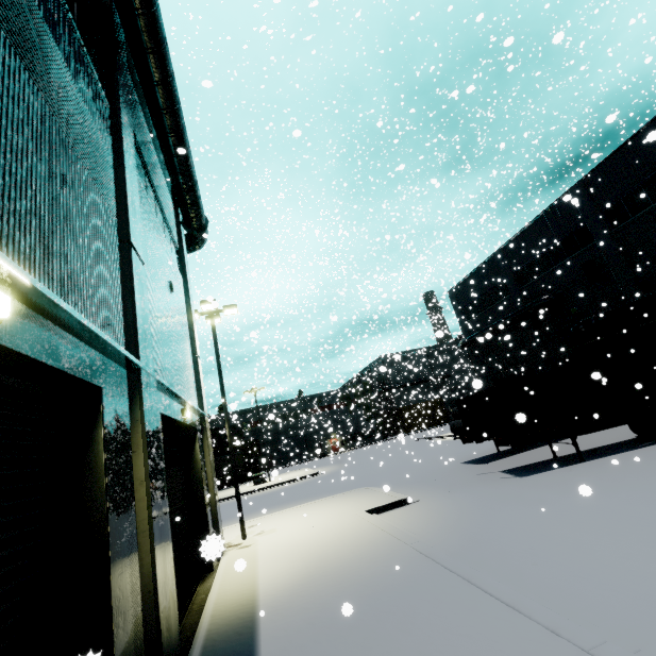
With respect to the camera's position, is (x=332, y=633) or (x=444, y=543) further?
(x=444, y=543)

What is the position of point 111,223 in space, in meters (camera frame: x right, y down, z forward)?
(-3.99, -1.91, 6.24)

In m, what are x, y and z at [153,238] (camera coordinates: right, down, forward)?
(-5.13, -2.62, 9.98)

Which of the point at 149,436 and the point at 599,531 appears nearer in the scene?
the point at 149,436

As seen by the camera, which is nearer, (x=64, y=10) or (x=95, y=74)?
(x=64, y=10)

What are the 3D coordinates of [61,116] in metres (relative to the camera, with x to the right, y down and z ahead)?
(-3.78, -2.99, 4.82)

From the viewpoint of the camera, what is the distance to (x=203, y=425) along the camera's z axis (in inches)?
512

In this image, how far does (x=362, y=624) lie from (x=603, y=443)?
16.2 meters

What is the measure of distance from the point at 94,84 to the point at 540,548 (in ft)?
43.3

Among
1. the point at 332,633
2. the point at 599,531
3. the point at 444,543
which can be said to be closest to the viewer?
the point at 332,633

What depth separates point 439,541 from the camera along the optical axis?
355 inches

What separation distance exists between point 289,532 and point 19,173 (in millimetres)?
13215

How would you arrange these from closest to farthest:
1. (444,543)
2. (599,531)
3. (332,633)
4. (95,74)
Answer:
(332,633)
(95,74)
(599,531)
(444,543)

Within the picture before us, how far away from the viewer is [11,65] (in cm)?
371

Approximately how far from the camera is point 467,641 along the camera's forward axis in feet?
15.0

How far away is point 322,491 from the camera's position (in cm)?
2211

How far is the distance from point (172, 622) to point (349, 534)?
6517 millimetres

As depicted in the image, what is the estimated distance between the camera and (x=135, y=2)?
7845mm

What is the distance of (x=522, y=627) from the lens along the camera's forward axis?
4609 millimetres

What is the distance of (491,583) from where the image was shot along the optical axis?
19.1 ft

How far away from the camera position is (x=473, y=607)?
209 inches

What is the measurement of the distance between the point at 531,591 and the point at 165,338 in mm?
9652

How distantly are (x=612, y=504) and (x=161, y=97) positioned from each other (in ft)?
54.4
